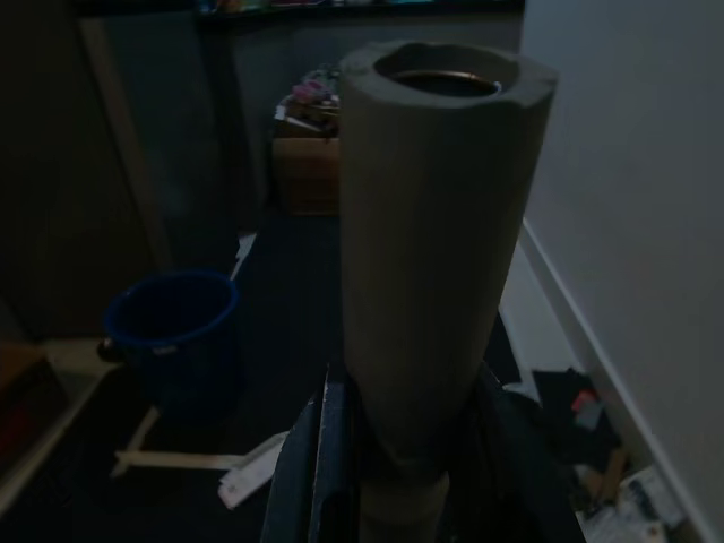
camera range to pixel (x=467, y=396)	0.081 m
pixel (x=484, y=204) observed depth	0.059 m
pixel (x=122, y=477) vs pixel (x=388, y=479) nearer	Pixel (x=388, y=479)
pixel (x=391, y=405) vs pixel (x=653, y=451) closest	Pixel (x=391, y=405)
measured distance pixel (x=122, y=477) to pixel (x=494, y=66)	0.995 m
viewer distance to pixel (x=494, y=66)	0.070 m
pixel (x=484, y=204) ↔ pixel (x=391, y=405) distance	0.037 m
